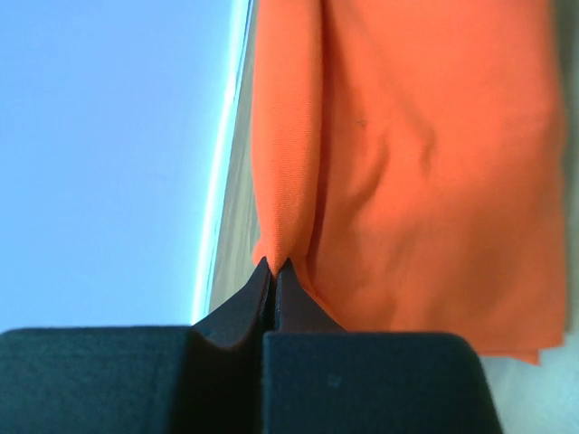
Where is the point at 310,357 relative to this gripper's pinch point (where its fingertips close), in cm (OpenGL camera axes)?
(0.8, 0.4, 11.7)

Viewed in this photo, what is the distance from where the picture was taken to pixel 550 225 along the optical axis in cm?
16.0

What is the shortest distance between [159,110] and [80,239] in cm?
16.2

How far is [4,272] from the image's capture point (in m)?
0.339

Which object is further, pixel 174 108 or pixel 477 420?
pixel 174 108

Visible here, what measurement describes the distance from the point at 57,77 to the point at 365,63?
0.953 ft

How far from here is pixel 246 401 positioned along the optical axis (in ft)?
0.196

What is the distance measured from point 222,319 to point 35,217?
349mm

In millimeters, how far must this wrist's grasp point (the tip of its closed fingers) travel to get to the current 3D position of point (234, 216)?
256

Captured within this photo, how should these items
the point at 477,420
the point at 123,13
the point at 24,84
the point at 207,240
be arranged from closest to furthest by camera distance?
the point at 477,420
the point at 24,84
the point at 123,13
the point at 207,240

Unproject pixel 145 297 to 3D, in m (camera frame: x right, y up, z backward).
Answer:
(-0.183, -0.094, -0.439)

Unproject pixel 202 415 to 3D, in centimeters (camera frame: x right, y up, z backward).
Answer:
(-1.1, -2.3, -4.2)

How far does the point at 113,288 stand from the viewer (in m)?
0.411

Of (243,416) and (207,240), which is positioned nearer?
(243,416)

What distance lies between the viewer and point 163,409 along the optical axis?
0.030 metres

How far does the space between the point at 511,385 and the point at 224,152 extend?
1.134 ft

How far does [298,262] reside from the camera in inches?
6.11

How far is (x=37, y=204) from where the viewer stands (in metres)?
0.340

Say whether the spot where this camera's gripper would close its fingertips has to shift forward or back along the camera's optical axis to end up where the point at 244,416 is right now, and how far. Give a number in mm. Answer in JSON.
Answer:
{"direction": "back", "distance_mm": 85}

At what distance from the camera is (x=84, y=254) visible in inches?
14.97

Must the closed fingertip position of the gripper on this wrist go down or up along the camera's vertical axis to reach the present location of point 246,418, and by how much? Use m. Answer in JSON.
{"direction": "down", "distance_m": 0.021}

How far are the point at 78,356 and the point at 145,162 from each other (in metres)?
0.394

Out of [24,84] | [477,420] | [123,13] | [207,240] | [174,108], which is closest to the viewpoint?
[477,420]

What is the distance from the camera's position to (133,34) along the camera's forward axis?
347 millimetres

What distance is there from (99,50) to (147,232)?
0.641ft

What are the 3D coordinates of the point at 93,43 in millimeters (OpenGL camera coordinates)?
(-187, 168, -329)
